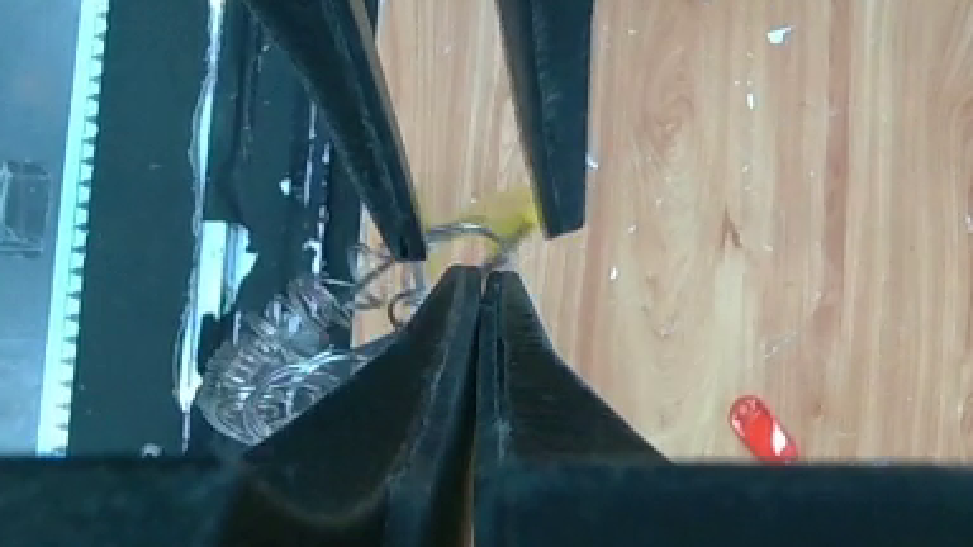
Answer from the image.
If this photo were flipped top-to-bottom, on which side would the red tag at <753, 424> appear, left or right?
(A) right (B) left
A

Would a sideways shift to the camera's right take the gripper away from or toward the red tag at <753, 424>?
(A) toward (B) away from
A

